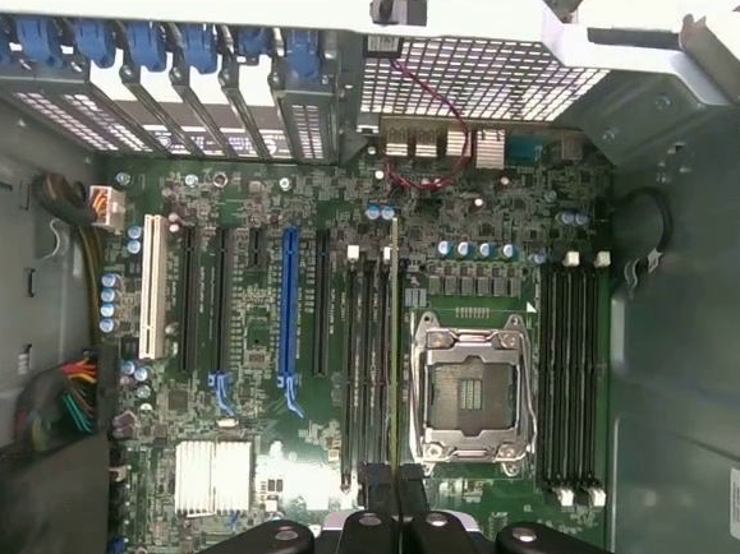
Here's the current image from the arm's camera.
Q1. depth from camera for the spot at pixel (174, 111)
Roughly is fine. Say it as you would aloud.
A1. twenty-four centimetres

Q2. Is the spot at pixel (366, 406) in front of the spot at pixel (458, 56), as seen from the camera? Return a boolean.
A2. false

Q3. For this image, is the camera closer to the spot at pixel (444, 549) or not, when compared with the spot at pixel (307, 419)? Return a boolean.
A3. true

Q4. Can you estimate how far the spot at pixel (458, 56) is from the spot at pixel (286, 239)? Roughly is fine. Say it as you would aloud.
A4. fifteen centimetres

